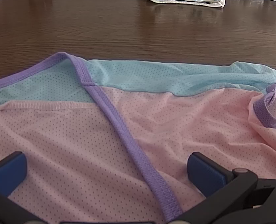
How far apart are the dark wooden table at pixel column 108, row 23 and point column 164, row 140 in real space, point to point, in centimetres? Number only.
22.4
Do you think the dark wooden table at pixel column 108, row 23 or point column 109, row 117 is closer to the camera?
point column 109, row 117
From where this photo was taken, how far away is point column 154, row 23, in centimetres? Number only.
34.6
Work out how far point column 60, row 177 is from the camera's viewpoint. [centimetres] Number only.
14.3
